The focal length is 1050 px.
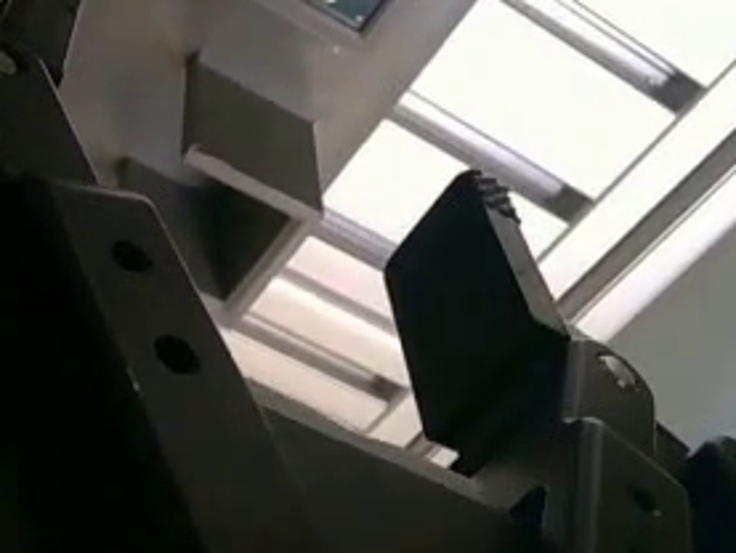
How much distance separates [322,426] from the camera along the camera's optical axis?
93mm

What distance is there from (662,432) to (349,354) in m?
0.188

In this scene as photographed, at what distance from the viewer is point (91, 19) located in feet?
0.738

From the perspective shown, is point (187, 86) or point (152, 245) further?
point (187, 86)

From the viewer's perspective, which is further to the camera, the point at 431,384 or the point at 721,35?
the point at 721,35

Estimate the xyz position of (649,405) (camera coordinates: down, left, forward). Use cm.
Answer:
(1.4, -3.1, 12.5)

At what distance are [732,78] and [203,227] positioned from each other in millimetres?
133

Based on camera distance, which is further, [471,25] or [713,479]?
[471,25]

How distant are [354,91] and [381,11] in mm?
28

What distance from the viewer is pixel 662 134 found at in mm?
273

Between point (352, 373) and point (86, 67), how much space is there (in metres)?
0.126

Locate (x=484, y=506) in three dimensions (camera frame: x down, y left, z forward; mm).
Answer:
(20, -10, 97)

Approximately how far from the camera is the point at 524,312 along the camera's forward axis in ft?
0.435

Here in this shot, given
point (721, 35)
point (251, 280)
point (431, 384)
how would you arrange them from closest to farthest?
point (431, 384)
point (251, 280)
point (721, 35)

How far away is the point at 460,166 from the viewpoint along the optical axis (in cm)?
27.1

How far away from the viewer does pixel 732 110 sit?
270 mm

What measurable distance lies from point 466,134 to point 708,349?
1348 mm

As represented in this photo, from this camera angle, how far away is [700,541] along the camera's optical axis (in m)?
0.113

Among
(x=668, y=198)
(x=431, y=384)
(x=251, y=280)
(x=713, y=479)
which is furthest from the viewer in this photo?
(x=668, y=198)

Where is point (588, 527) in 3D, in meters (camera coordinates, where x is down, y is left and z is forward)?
(0.020, -0.017, 0.091)

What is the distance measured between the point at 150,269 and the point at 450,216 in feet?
0.240

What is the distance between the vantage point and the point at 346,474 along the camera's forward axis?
0.293 feet

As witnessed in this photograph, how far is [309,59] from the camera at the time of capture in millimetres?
237
